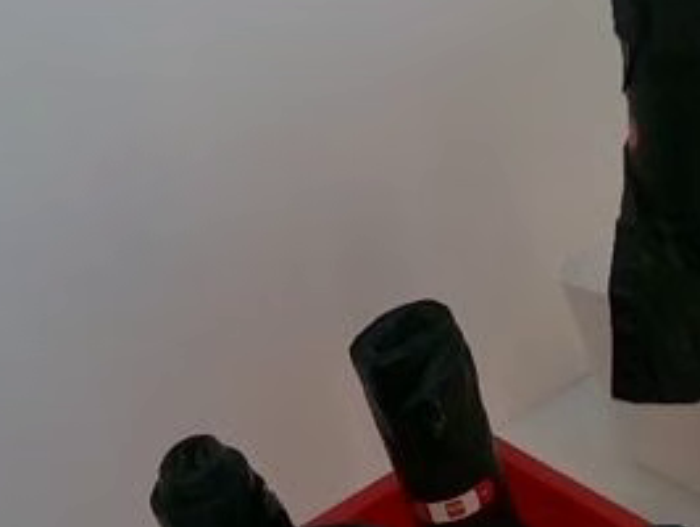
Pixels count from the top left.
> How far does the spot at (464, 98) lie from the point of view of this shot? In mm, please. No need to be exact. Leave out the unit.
577
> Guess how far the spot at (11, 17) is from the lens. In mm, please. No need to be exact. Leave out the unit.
462
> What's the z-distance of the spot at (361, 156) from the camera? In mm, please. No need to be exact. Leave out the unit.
554
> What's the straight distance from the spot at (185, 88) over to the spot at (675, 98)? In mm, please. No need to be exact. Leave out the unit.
278
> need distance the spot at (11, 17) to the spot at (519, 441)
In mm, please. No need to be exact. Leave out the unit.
368
